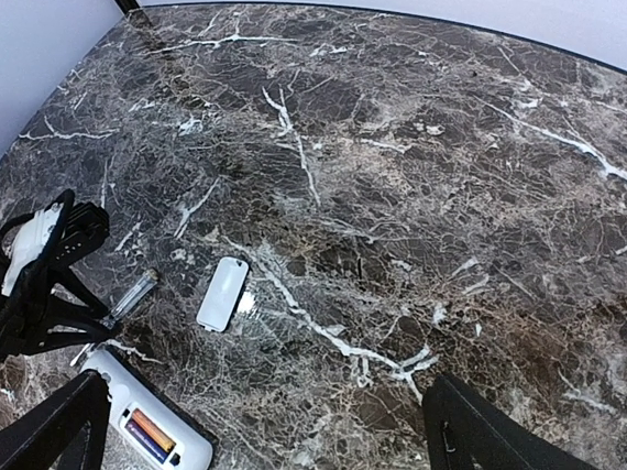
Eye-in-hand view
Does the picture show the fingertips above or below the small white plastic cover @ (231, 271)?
below

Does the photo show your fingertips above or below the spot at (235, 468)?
above

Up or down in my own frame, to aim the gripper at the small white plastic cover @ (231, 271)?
down

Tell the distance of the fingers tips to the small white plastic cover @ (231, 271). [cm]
21.3 centimeters

